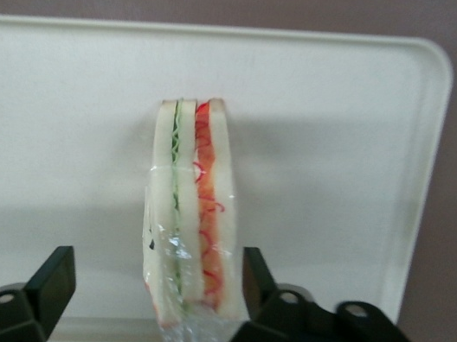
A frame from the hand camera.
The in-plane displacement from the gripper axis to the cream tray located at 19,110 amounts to 11.0 cm left and 6.6 cm up.
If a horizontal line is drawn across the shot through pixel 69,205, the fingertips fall below it.
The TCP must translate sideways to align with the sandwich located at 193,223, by 1.7 cm right.
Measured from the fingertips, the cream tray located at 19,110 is 16.0 cm away.
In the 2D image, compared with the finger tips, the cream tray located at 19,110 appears higher.
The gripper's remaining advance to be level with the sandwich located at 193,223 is 3.2 cm.
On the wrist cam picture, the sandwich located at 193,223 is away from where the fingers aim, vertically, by 0.4 cm up.
